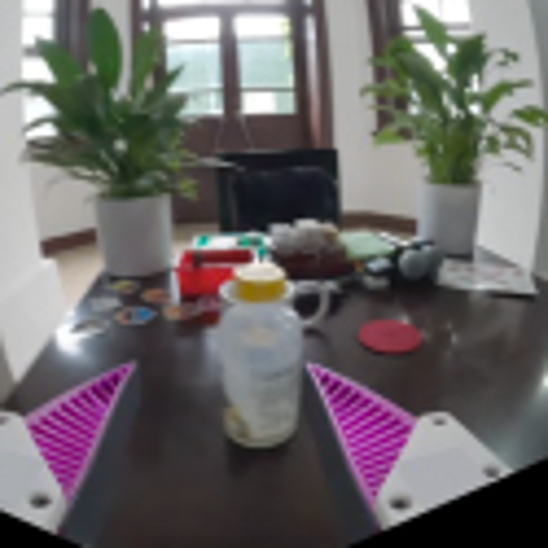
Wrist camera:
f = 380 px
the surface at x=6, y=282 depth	1.236 meters
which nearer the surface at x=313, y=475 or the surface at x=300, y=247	the surface at x=313, y=475
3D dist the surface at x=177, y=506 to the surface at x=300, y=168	1.081 meters
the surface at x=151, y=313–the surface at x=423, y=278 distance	0.489 meters
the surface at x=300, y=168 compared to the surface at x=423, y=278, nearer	the surface at x=423, y=278
